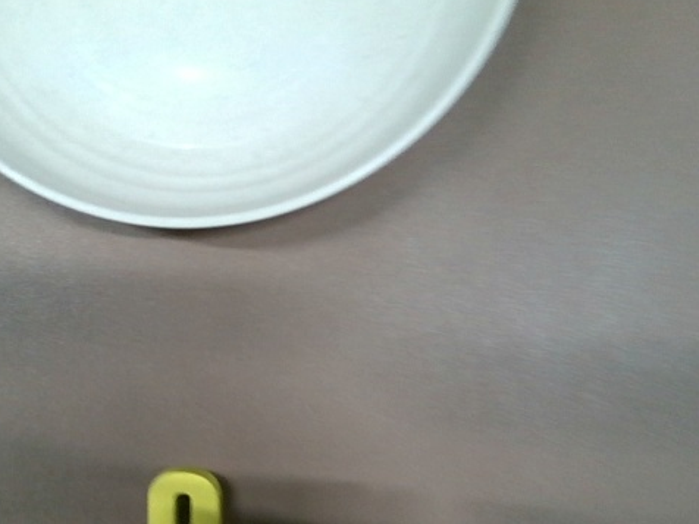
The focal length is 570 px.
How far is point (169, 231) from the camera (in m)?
0.194
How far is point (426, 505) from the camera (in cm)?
19.4
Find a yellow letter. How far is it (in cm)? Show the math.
Position in the image: (197, 483)
Edges: (147, 507), (222, 507)
Size in pixels = 222 - 147 = 75 px
Actual size ~ 2.5 cm
Depth = focal length * actual size / size in pixels = 570 * 2.5 / 75 = 19.0 cm
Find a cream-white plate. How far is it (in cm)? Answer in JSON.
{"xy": [151, 104], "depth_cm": 18.7}
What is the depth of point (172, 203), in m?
0.172
